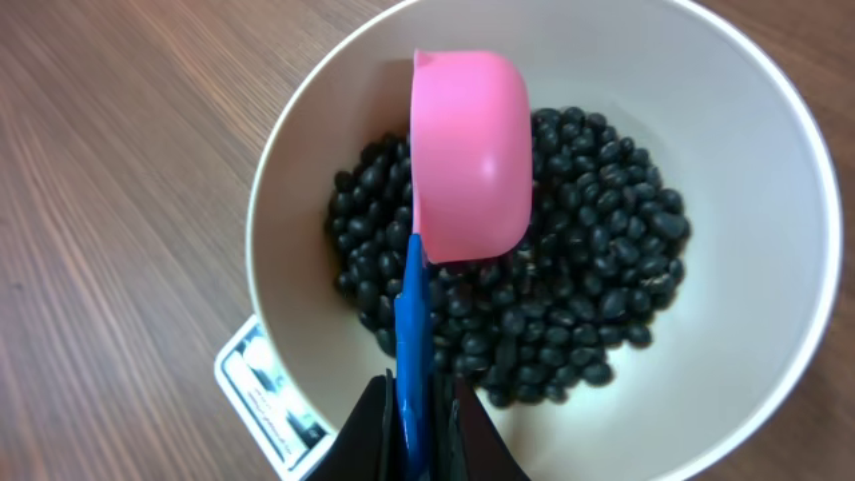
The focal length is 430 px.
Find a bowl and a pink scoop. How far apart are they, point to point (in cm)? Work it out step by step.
Bowl: pixel (645, 60), depth ≈ 14.7 cm
Pink scoop: pixel (470, 120), depth ≈ 12.4 cm
Difference across the image ≈ 6.8 cm
Depth difference = 14.7 - 12.4 = 2.3 cm
Total distance = √(difference across the image² + depth difference²) = √(6.8² + 2.3²) = 7.2 cm
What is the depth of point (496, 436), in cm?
6.8
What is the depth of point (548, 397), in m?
0.161
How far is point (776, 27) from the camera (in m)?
0.228
